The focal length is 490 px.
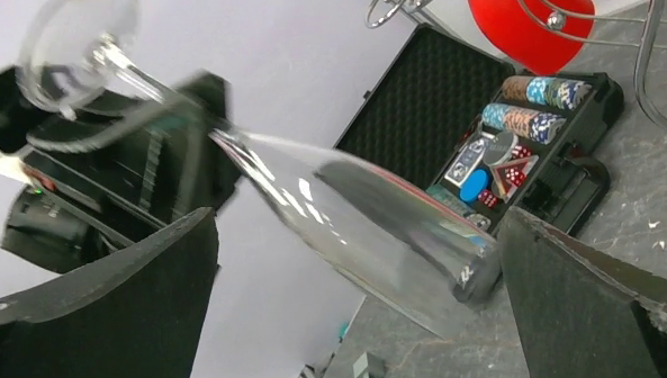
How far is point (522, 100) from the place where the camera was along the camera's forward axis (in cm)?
66.6

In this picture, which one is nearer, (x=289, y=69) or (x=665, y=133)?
(x=665, y=133)

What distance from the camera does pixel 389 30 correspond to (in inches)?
38.85

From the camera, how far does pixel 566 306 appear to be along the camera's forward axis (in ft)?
0.325

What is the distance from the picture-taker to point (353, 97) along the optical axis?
3.169 feet

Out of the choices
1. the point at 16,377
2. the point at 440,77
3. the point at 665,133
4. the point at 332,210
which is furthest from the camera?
the point at 440,77

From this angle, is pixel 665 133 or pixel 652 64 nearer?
pixel 665 133

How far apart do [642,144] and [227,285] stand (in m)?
0.692

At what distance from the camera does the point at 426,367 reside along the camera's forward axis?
632 mm

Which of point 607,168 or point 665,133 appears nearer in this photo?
point 665,133

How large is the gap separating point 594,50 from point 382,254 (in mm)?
642

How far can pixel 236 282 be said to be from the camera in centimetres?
90.3

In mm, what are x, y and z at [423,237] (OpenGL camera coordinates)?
(39, -21, -208)

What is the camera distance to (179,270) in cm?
11.9

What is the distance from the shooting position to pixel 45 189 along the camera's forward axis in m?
0.275

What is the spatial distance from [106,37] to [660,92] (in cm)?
57.0

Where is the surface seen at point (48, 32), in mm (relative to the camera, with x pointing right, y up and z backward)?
(-117, 65, -203)

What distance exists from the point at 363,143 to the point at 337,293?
11.98 inches

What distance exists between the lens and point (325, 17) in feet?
3.103

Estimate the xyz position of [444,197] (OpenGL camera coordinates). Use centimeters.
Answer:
(15.9, -1.2, -68.6)

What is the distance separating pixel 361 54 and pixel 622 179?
58.8 cm

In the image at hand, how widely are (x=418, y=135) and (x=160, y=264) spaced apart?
29.07 inches

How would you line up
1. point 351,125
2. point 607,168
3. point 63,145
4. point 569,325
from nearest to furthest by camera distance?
point 569,325 < point 63,145 < point 607,168 < point 351,125
